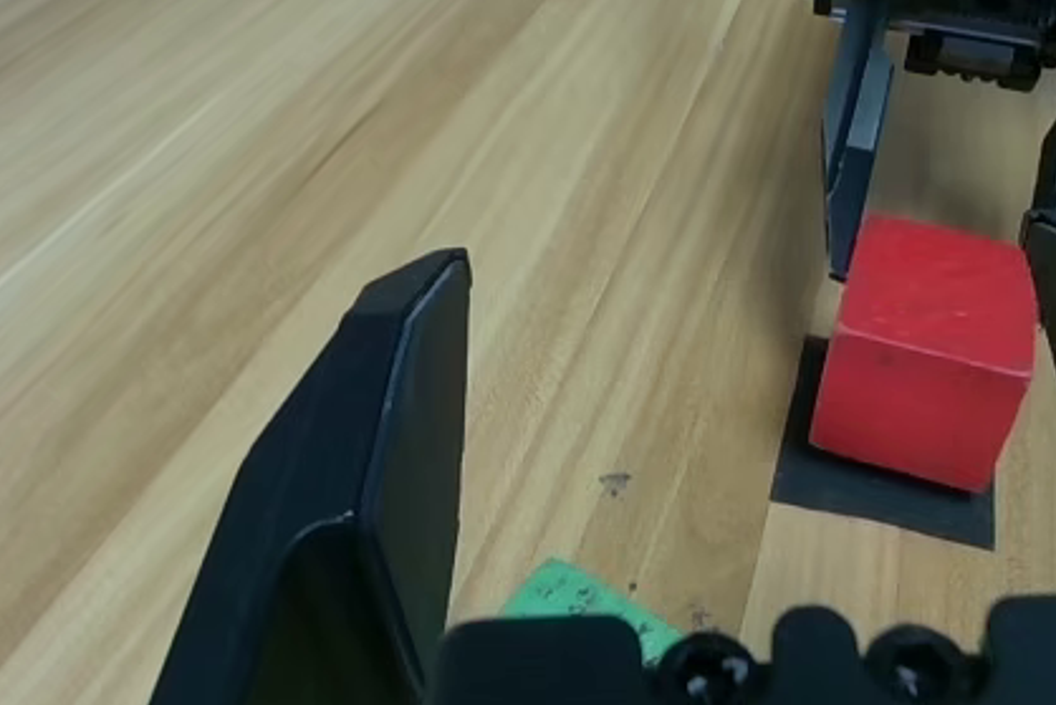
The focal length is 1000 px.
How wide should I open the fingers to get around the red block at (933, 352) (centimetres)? 4.0 centimetres
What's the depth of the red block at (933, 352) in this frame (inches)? 8.2 inches
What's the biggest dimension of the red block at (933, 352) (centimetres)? 5.7 centimetres
